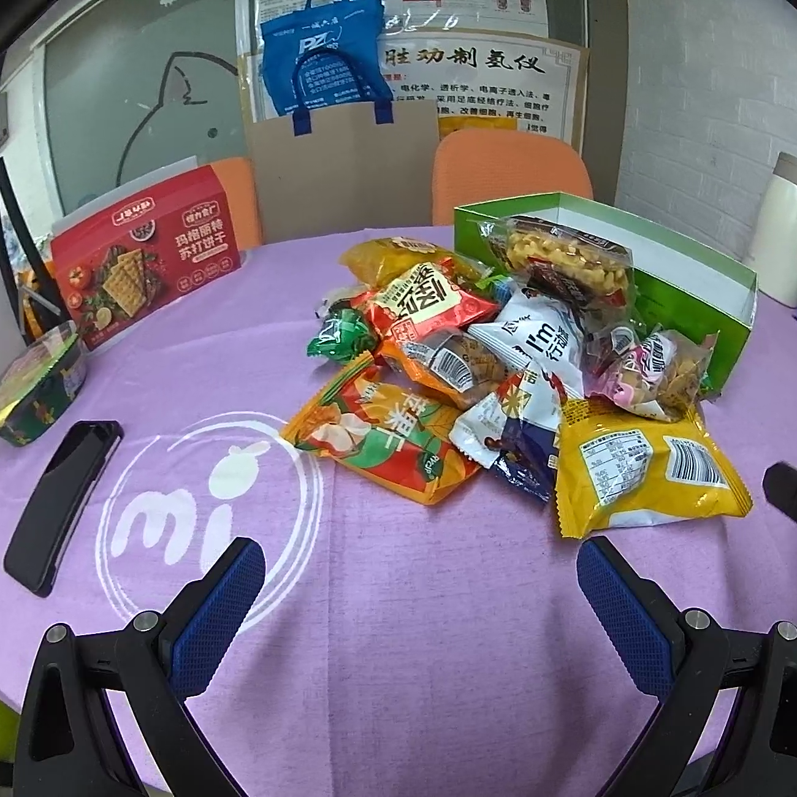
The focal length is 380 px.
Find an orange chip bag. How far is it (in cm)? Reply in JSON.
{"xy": [387, 433], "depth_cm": 17.7}
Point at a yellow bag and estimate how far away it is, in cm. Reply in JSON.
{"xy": [626, 469], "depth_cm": 14.8}
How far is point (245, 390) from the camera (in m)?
0.24
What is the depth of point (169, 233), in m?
0.32
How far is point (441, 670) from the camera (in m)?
0.13
